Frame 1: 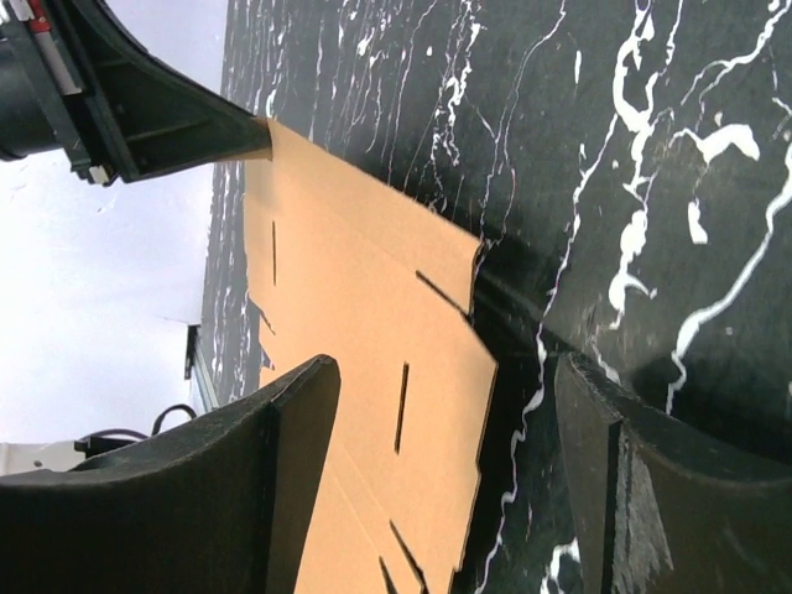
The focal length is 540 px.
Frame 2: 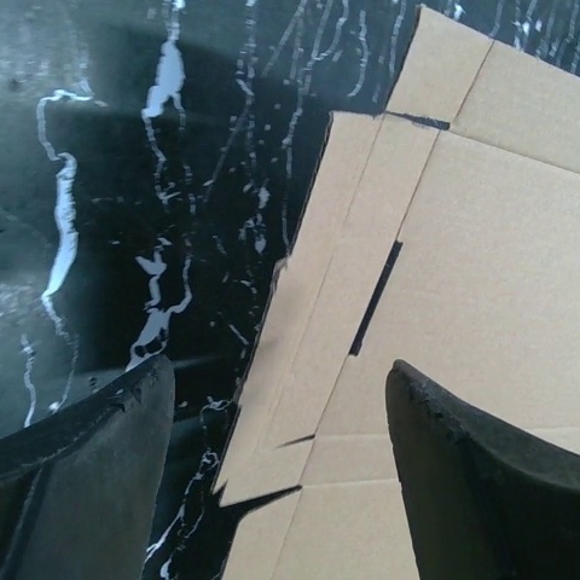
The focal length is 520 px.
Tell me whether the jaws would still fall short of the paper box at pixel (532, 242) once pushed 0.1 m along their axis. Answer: no
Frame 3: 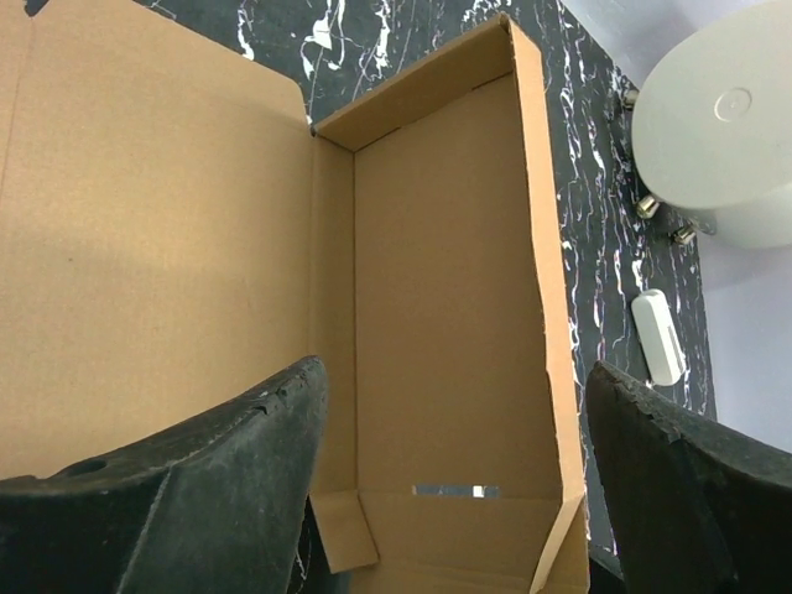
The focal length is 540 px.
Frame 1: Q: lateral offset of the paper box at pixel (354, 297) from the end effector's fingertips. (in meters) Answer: left 0.051 m
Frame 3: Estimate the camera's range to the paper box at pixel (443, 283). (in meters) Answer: 0.255 m
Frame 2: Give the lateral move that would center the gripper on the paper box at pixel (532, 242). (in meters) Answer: right 0.104 m
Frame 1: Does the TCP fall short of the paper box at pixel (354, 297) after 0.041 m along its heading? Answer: yes
